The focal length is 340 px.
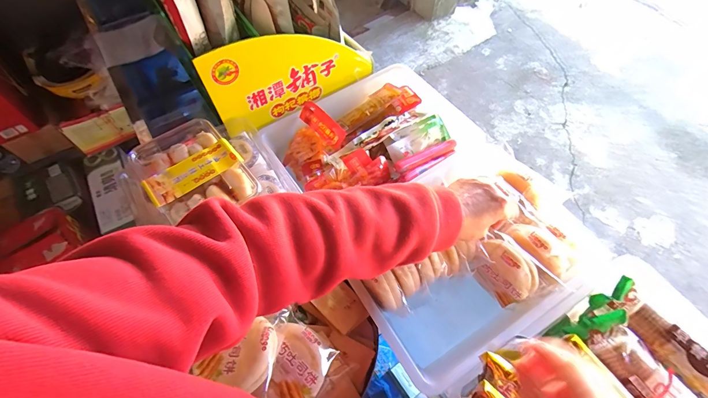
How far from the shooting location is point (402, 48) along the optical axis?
8.209 ft

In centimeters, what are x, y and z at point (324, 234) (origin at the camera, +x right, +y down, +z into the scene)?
(-2.6, 3.1, 29.2)

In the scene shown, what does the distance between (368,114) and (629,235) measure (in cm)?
173.4

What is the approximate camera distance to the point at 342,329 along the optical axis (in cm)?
44.3

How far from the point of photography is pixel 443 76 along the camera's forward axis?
236.7 cm

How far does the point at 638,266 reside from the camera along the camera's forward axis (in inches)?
19.26

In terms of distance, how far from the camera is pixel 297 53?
1.768 ft

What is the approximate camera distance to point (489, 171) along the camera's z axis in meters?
0.54

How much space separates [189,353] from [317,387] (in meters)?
0.24

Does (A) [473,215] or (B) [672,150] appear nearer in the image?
(A) [473,215]

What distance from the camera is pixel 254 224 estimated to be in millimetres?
256

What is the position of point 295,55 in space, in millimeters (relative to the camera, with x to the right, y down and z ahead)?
(-93, -231, 538)

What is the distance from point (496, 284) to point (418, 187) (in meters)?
0.21

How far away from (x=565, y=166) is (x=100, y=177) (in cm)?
230.4

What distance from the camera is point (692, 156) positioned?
2.03 metres

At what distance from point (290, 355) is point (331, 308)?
81mm

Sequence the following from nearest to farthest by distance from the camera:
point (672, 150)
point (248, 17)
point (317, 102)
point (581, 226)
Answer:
point (581, 226) < point (248, 17) < point (317, 102) < point (672, 150)

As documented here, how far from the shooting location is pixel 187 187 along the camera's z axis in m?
0.42

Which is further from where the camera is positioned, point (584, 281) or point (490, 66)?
point (490, 66)

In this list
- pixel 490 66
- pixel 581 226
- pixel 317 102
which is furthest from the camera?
pixel 490 66

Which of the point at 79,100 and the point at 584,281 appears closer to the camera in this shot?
the point at 584,281

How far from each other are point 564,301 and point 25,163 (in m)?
1.88

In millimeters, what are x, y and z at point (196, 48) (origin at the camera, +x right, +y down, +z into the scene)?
(-224, -213, 475)
